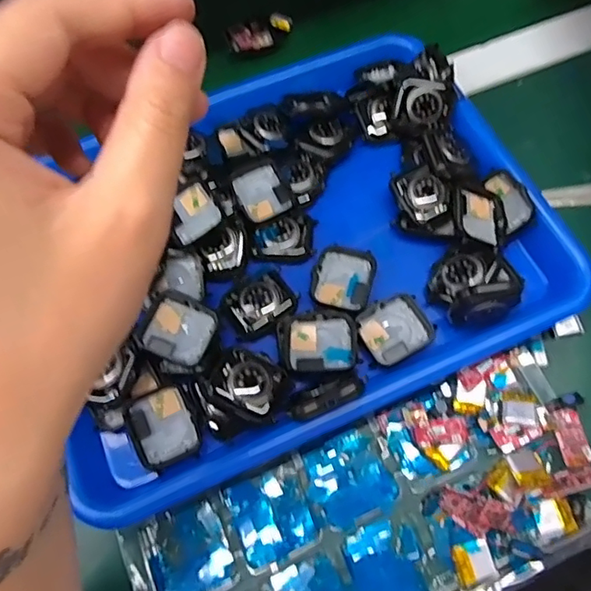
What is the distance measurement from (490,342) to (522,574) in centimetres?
12.3

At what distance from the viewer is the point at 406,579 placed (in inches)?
11.81

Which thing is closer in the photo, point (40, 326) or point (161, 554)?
point (40, 326)

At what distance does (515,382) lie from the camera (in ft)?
1.10

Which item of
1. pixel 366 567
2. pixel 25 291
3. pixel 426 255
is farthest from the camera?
pixel 426 255

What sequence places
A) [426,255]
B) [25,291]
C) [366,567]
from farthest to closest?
1. [426,255]
2. [366,567]
3. [25,291]

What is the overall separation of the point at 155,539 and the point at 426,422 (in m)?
0.17

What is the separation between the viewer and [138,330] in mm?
309

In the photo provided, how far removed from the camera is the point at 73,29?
127mm

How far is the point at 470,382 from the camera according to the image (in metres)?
0.33

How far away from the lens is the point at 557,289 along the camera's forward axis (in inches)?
13.12

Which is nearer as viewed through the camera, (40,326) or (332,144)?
(40,326)

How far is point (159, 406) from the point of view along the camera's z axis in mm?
315

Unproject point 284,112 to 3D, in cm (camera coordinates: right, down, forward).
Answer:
(-0.8, -13.5, 39.0)

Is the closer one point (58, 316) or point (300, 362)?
point (58, 316)

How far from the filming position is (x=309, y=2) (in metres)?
0.99

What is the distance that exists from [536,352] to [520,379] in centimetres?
2.2

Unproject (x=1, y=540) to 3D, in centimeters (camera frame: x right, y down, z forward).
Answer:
(-7.9, 6.5, 14.8)

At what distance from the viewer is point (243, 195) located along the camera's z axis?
0.36m

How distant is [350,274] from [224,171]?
0.11 meters

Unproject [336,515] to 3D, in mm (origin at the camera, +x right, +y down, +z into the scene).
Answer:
(23, 122, 309)

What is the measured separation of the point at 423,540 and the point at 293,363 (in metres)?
0.12

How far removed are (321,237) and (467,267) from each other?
0.313ft
